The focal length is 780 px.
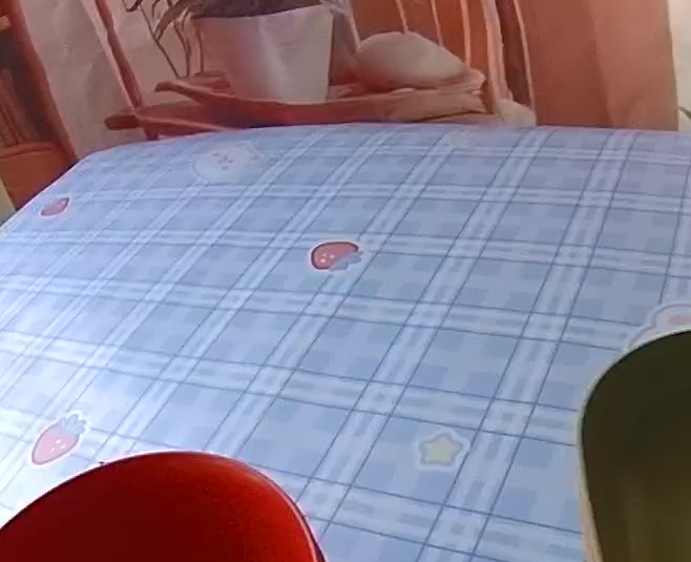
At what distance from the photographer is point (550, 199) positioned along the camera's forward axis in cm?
38.7

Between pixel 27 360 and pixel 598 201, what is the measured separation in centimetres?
30.3

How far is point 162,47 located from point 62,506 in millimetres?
595

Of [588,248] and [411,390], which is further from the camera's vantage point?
[588,248]

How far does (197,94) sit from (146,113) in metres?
0.09

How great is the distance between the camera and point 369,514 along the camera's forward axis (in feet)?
0.84

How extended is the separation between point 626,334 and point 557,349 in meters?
0.03

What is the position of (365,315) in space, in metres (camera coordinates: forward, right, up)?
(0.345, 0.009, -0.015)

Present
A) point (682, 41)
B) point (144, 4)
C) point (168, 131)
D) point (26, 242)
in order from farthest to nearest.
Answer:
point (168, 131) > point (144, 4) > point (26, 242) > point (682, 41)

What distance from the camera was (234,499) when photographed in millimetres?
182

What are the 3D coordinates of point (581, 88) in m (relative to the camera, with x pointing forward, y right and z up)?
(0.550, 0.171, 0.145)

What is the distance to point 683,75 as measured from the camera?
49.6 cm

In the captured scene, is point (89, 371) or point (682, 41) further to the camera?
point (682, 41)

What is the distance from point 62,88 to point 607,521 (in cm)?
78.1

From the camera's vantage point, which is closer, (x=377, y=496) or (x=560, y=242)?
(x=377, y=496)

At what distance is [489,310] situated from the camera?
1.069 feet

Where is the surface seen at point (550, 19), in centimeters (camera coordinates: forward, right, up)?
(52.7, 14.3, 19.0)

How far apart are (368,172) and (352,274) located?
0.351 ft

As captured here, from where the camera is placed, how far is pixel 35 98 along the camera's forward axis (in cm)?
85.0

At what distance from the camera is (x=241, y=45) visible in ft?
2.17

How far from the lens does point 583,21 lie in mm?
515

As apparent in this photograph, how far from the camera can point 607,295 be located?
12.36 inches

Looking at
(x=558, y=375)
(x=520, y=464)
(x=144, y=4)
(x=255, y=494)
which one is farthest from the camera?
(x=144, y=4)
